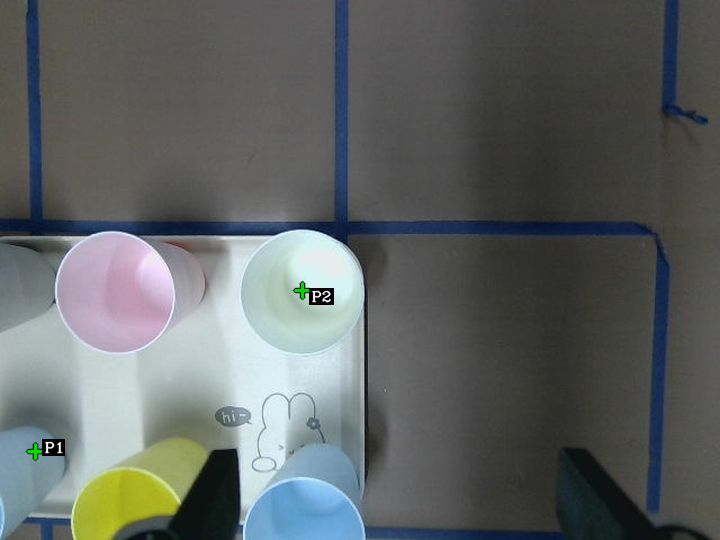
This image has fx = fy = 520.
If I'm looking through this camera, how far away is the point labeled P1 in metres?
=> 0.386
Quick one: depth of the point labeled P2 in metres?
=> 0.401
